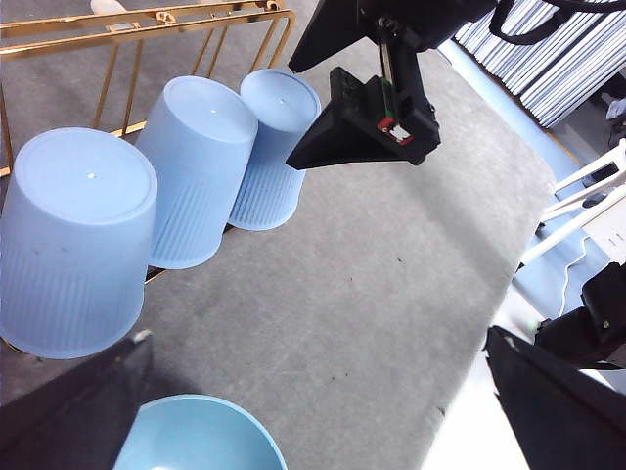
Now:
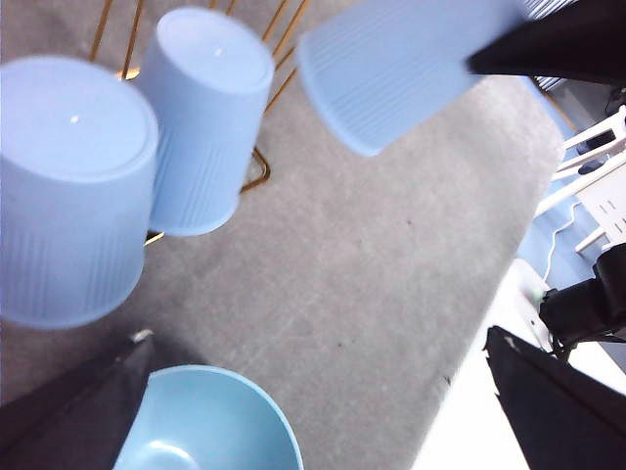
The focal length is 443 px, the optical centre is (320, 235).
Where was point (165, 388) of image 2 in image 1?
[162, 417]
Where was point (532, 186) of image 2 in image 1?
[523, 221]
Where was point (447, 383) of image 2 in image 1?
[441, 414]
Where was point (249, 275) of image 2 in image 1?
[246, 314]
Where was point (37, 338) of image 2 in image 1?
[52, 375]
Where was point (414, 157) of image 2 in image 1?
[403, 198]
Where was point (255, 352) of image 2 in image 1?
[251, 385]
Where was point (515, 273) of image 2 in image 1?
[509, 305]
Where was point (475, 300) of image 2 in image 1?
[468, 332]
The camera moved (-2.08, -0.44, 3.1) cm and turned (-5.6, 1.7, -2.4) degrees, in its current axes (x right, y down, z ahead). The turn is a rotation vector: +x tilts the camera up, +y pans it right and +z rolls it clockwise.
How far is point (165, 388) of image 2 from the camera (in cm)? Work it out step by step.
Match in image 1: (162, 417)
Lens distortion: small
With the camera's turn undone = (162, 417) rotated by (5.6, -1.7, 2.4) degrees = (146, 363)
Shift in y = 363 - 388 = -25 px
Pixels from centre = 363 - 235 = 128 px
Depth = (focal length * move down - pixels from centre * move ahead) / shift = (443 * (-0.44) - 128 * 3.1) / (-25) = (-194.92 - 396.8) / (-25) = -591.72 / (-25) = 23.7 cm
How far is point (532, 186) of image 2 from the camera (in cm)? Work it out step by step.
Match in image 1: (523, 221)
Lens distortion: small
With the camera's turn undone = (523, 221) rotated by (5.6, -1.7, 2.4) degrees = (510, 186)
Shift in x = 510 - 532 = -22 px
Pixels from centre = 510 - 320 = 190 px
Depth = (focal length * move right - pixels from centre * move ahead) / shift = (443 * (-2.08) - 190 * 3.1) / (-22) = (-921.44 - 589) / (-22) = -1510.44 / (-22) = 68.7 cm
